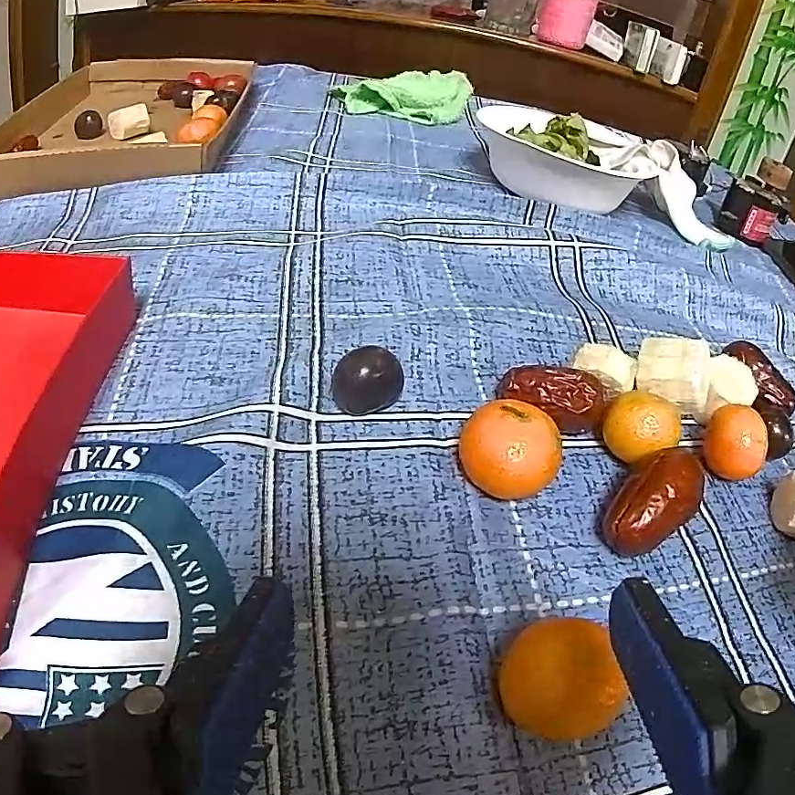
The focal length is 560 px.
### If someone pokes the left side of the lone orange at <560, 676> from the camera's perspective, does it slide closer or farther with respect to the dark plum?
farther

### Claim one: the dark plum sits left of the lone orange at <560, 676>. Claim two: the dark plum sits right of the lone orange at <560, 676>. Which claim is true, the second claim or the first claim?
the first claim

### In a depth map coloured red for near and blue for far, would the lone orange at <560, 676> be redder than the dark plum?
yes

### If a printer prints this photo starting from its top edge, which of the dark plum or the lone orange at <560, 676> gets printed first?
the dark plum

